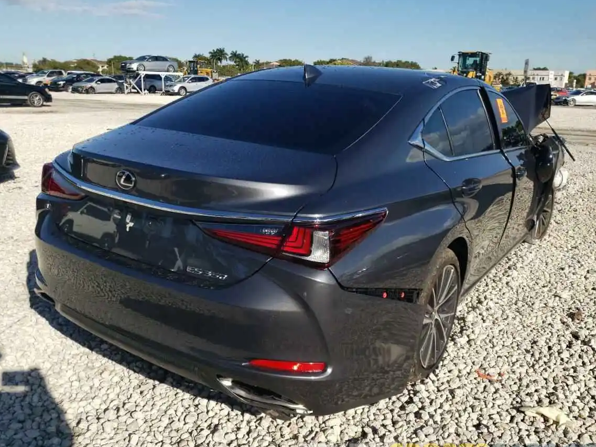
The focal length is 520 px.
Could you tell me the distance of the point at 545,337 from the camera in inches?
135

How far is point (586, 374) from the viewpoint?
3009 mm

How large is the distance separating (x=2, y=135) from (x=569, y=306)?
21.6ft

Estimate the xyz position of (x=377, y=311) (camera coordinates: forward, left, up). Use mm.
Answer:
(2127, -324, -358)

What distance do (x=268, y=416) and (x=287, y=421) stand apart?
0.52 feet

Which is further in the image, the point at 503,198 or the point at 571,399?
the point at 503,198

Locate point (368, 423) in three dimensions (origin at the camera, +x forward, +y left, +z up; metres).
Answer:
(2.54, -0.34, -0.98)

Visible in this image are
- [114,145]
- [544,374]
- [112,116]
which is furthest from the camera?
[112,116]

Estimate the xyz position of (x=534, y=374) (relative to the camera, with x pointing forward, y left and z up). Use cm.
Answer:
(300, -138, -88)

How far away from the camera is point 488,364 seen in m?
3.09

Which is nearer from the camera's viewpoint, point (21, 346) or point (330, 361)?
point (330, 361)

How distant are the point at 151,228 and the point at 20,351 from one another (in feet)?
4.87

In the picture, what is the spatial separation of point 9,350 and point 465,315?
2934mm

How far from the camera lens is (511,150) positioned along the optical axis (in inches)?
151

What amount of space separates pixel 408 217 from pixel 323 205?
0.49 m

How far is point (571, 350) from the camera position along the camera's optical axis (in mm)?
3275

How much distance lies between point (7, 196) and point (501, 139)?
5555 mm

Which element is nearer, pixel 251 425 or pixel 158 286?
pixel 158 286

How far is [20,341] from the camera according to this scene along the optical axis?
3.07 metres

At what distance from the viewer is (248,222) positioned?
6.32 ft

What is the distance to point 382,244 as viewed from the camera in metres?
2.10

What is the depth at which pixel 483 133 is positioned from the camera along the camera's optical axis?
349 centimetres

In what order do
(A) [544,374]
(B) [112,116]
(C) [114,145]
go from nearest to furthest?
(C) [114,145], (A) [544,374], (B) [112,116]
